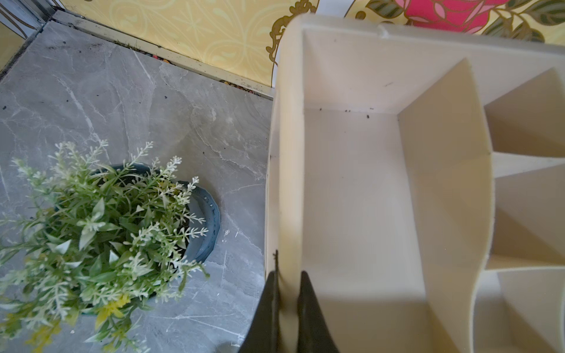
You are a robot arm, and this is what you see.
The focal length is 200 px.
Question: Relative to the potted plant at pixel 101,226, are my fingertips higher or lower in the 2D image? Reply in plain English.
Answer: The fingertips are lower in the 2D image.

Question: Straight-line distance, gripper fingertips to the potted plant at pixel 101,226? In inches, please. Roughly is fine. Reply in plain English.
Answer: From the end effector fingertips to the potted plant at pixel 101,226 it is 5 inches.

